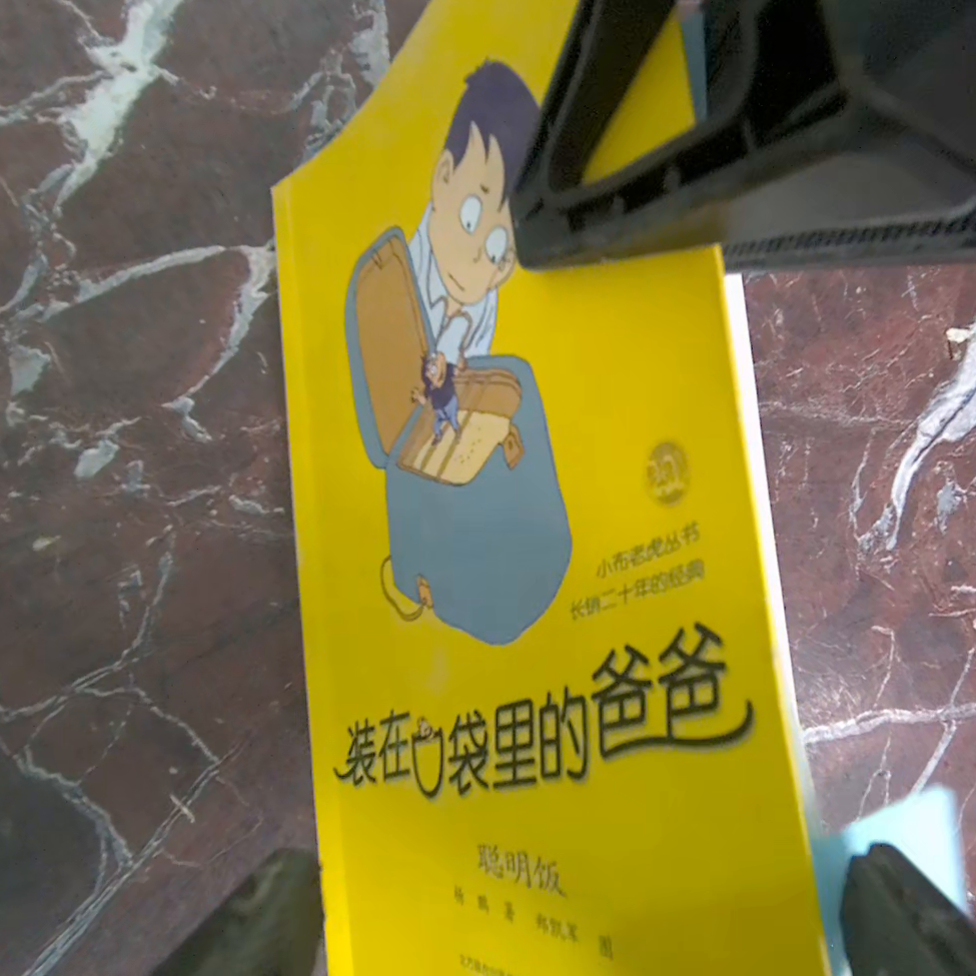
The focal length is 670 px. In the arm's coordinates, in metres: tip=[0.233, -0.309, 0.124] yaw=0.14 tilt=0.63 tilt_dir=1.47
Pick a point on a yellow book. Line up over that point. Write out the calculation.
Yellow book: pixel (536, 538)
Where the gripper would land: (558, 823)
Offset right in the image: about -0.004 m
Offset up in the image: about 0.047 m
Image right, in the arm's axes = (cos(yaw), sin(yaw)) = (cos(0.14), sin(0.14)) = (0.990, 0.140)
Image up, in the arm's axes = (-sin(yaw), cos(yaw)) = (-0.140, 0.990)
Move = offset right * image right + offset up * image up = -0.004 * (0.990, 0.140) + 0.047 * (-0.140, 0.990) = (-0.011, 0.046) m
Target = tip + move = (0.233, -0.309) + (-0.011, 0.046) = (0.222, -0.263) m
Distance to move = sqrt((-0.011)^2 + 0.046^2) = 0.047 m
Lined up before moving (within 0.02 m)? 0.047 >= 0.02, so no
